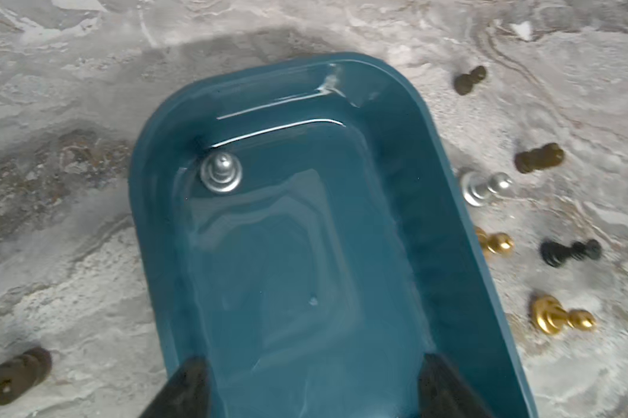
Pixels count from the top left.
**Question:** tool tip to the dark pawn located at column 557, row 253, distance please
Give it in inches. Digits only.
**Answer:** 10.4

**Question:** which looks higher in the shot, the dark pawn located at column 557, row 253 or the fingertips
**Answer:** the dark pawn located at column 557, row 253

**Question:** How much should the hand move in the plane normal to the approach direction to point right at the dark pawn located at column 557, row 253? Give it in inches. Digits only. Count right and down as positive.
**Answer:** [6.9, 4.1]

